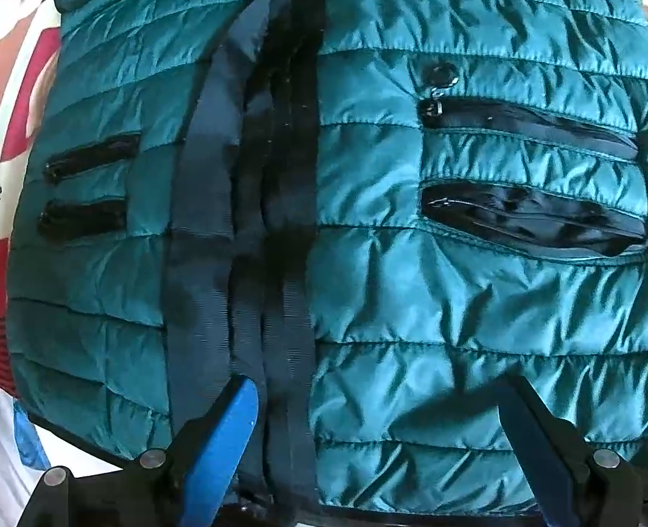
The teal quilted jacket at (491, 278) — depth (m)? 0.125
